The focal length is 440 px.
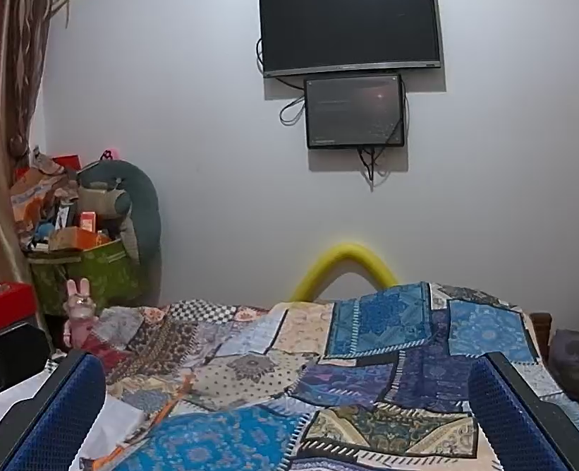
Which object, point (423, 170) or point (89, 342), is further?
point (423, 170)

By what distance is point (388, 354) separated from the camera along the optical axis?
916 mm

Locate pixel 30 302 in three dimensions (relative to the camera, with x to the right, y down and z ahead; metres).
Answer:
(-0.793, 0.205, 1.160)

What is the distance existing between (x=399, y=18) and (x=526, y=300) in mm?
1275

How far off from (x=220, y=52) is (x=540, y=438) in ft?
6.44

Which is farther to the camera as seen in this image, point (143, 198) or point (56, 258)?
point (143, 198)

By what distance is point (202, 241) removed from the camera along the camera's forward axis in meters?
2.00

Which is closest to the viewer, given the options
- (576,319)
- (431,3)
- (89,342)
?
(89,342)

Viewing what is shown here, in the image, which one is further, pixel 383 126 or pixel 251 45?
pixel 251 45

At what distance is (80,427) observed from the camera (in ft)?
0.32

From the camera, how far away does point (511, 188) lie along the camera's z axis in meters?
1.60

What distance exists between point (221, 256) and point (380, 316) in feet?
3.64

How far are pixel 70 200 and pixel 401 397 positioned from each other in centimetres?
171.0

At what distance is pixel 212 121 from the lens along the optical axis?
73.93 inches

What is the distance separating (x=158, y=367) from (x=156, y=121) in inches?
49.26

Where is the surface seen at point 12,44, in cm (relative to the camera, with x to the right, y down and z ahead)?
(-145.3, -100.4, 179.5)

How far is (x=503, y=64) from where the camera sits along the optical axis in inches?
59.22

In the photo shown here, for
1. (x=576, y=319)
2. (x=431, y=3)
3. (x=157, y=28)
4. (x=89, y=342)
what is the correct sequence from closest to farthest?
(x=89, y=342)
(x=431, y=3)
(x=576, y=319)
(x=157, y=28)

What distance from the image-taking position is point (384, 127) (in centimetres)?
162.1

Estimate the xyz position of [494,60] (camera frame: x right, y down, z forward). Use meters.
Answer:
(0.823, -0.700, 1.510)

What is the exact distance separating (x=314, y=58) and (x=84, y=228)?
1223mm

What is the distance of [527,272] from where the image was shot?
164.0 centimetres

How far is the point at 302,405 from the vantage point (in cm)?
65.8
